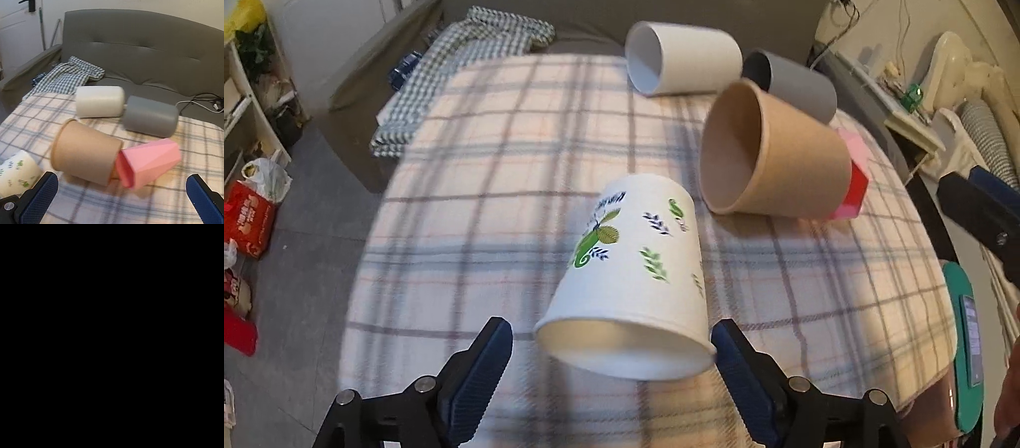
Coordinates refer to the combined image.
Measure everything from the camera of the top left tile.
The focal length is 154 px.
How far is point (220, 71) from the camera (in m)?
0.72
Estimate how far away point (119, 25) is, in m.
0.76
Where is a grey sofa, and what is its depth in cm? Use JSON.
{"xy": [147, 53], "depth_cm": 81.2}
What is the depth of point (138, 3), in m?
0.71
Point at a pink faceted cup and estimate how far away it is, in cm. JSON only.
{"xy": [150, 162], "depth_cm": 20.9}
